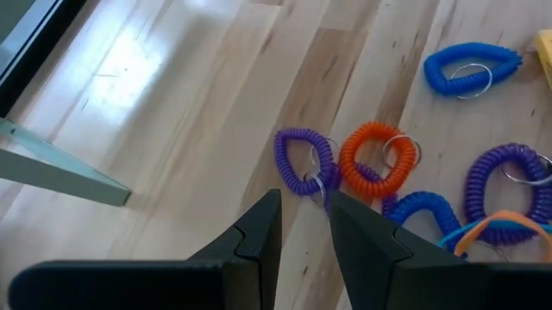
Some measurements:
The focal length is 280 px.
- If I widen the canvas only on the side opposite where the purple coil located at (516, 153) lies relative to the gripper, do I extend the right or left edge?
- left
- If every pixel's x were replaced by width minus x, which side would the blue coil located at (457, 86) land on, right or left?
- left
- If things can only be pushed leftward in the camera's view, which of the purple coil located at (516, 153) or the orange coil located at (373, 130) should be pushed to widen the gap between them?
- the orange coil
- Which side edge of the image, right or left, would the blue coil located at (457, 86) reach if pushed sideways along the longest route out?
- left
